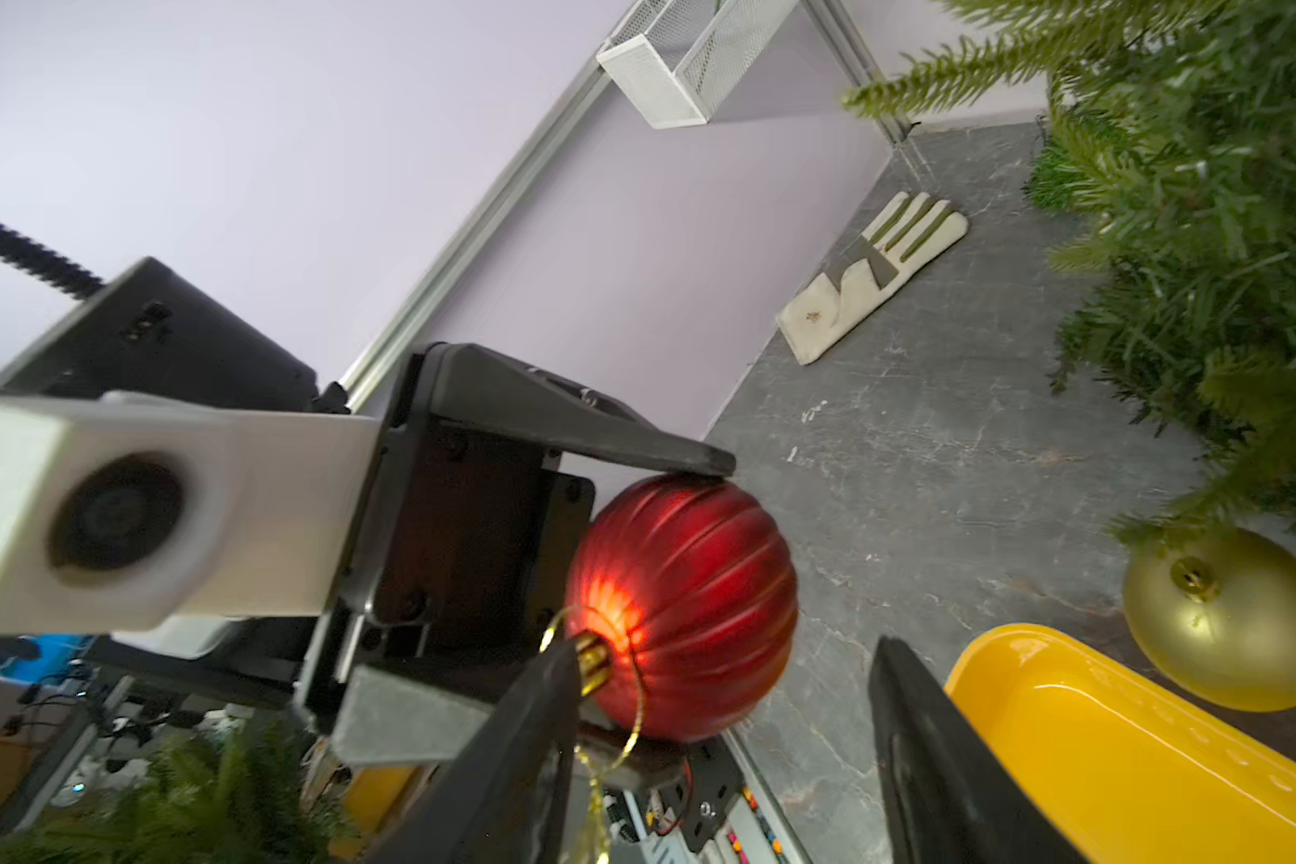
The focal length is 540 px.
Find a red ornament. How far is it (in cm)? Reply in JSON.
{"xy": [689, 609], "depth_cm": 10.8}
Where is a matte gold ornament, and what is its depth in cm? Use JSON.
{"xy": [1234, 624], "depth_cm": 17.3}
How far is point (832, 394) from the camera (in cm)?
64.3
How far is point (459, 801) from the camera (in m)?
0.064
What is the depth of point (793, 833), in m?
0.425
